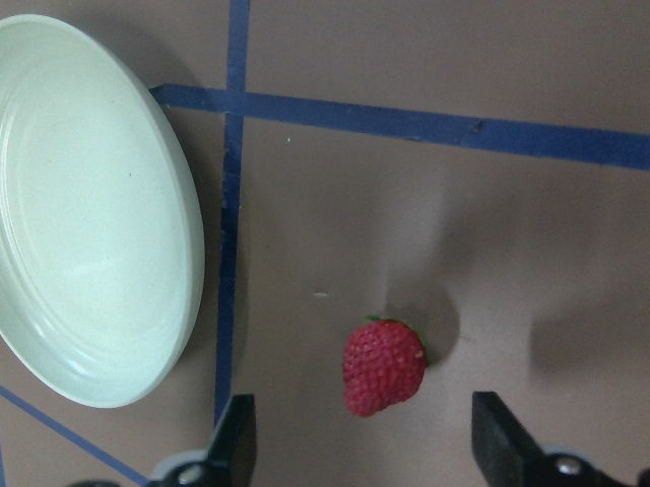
Prompt: Looking at the image, how far left or right of the fingertips is the plate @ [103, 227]?
Response: left: 5.2 inches

Prompt: For the gripper to line up with the plate, what vertical move in the end effector's frame is needed?
Response: up: 2.3 inches

Prompt: After going 9 inches forward, am I still short of the plate? (yes/no)
Response: no

